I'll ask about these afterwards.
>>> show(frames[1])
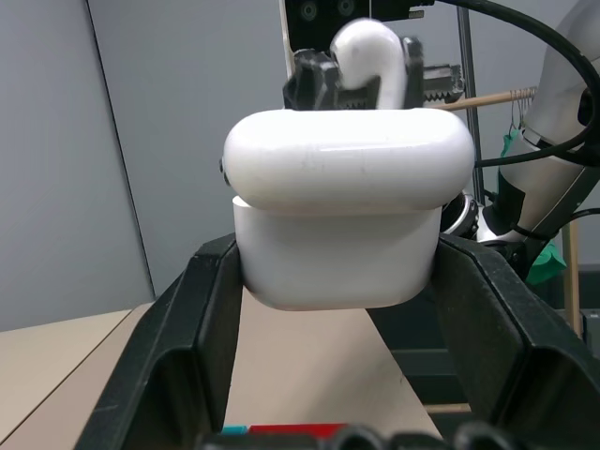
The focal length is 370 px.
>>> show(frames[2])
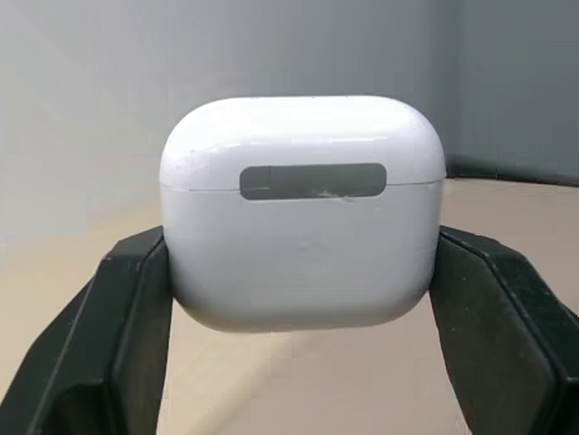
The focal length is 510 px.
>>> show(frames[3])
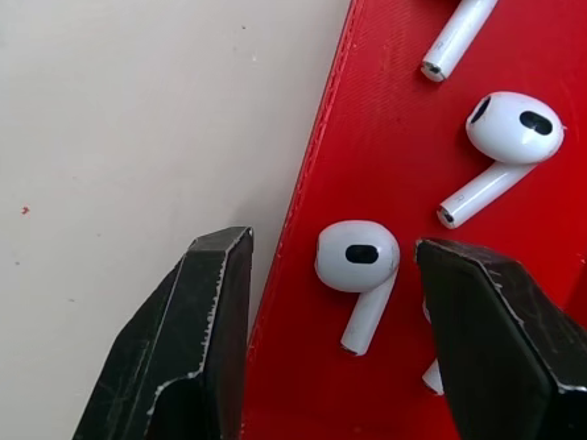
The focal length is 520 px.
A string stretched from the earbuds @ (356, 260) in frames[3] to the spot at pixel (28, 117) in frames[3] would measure 2.7 inches.
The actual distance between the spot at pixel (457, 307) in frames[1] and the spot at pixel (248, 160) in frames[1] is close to 2.1 inches.
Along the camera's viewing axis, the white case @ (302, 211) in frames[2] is 3.4 inches out.
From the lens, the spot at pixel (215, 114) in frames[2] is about 3.4 inches away.
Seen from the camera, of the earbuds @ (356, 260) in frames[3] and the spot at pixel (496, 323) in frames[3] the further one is the earbuds @ (356, 260) in frames[3].
